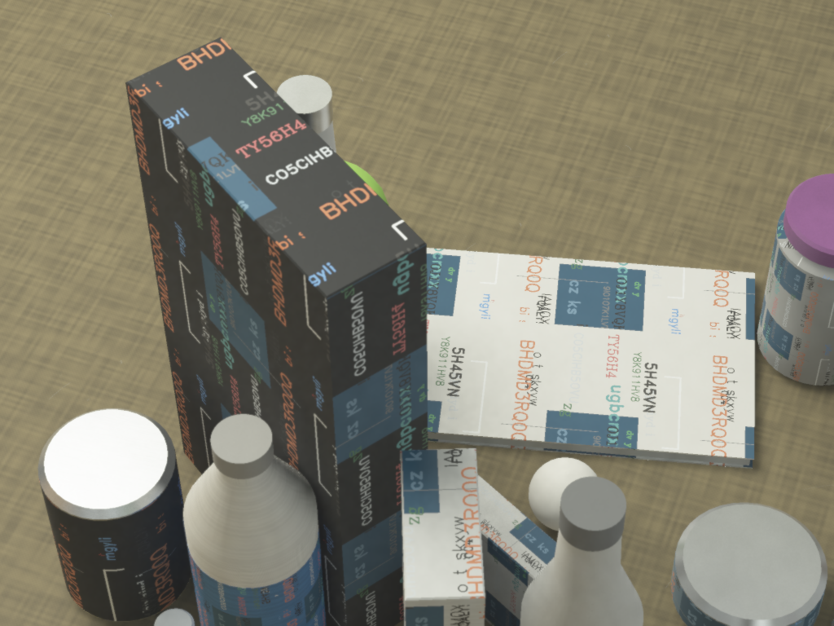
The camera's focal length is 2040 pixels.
Is it more than 50 cm from the camera to the box located at (287, 306)? Answer yes or no.
Yes
Depth check: which is nearer the camera, the can located at (116, 513) or pixel (564, 535)? Reply in plain English.
Depth-wise, of the can located at (116, 513) and pixel (564, 535), the nearer is pixel (564, 535).
How far away from the viewer does the bottle located at (253, 534) sit (cm)? Reply in plain English.
Along the camera's viewing axis, the bottle located at (253, 534) is 101 cm out.
Find the depth of pixel (170, 542). [cm] Reply in plain English.
The distance between the lens and pixel (170, 542) is 112 cm.
